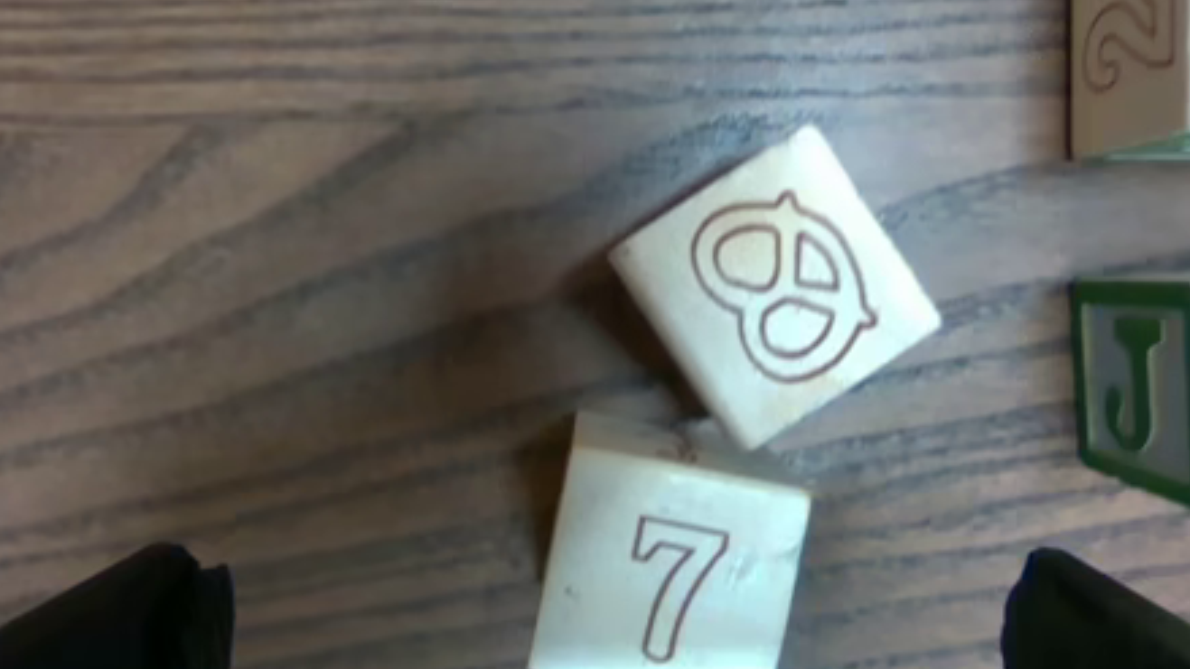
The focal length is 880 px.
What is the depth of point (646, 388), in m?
0.137
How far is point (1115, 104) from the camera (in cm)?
12.2
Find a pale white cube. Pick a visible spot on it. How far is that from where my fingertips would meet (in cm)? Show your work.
Where the fingertips would meet: at (576, 600), depth ≈ 9.5 cm
Pale white cube: at (765, 274), depth ≈ 10.7 cm
Forward = object depth - fingertip depth = 10.7 - 9.5 = 1.2 cm
Right of the fingertips ≈ 2.3 cm
Down from the fingertips ≈ -3.5 cm
Distance = sqrt(forward^2 + right^2 + down^2) = sqrt(1.2^2 + 2.3^2 + (-3.5)^2) = 4.4 cm
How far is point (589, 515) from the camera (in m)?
0.107
